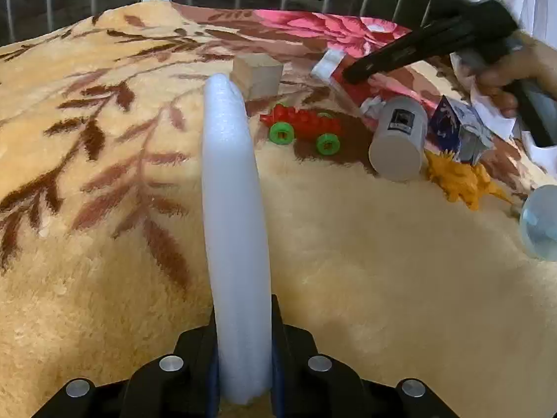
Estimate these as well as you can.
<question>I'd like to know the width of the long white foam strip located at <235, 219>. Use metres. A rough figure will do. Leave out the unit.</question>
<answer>0.02</answer>
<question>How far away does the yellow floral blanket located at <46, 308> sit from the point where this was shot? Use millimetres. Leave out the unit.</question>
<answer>109</answer>
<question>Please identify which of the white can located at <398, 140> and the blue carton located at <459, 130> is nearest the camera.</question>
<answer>white can</answer>
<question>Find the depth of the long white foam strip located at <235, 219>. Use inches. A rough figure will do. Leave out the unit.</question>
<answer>4</answer>
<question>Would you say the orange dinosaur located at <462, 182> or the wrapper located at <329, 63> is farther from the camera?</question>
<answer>wrapper</answer>
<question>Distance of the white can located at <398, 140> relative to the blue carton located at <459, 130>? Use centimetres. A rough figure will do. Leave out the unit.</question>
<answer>12</answer>
